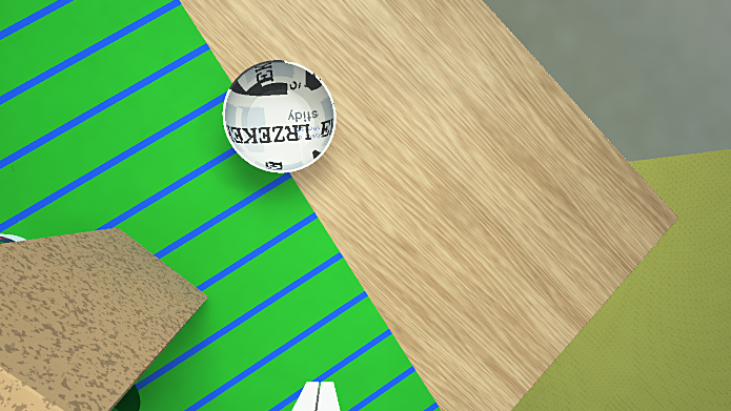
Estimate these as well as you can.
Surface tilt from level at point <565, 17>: 90°
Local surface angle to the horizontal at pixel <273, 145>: 0°
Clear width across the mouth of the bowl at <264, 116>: 3 inches
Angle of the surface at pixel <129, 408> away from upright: 0°
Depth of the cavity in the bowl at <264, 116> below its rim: 1 inch
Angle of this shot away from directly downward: 9°
